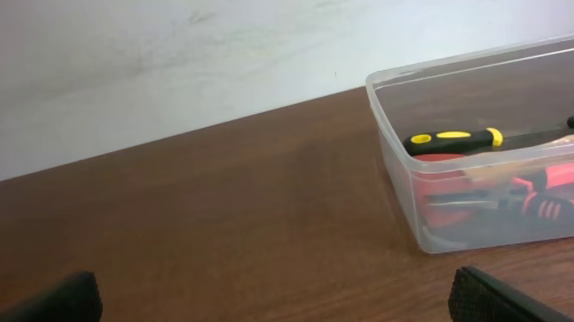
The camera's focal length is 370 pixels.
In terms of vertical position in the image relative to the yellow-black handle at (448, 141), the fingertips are further down.
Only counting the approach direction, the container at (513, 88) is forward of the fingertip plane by 0.32 m.
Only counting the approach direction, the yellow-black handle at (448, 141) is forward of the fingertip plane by 0.29 m.
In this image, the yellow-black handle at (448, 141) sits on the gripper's right.
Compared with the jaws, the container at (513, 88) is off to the right.
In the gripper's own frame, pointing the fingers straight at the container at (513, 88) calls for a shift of 0.26 m to the right and 0.04 m down.
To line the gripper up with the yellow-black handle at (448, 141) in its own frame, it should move 0.18 m to the right and 0.09 m down.
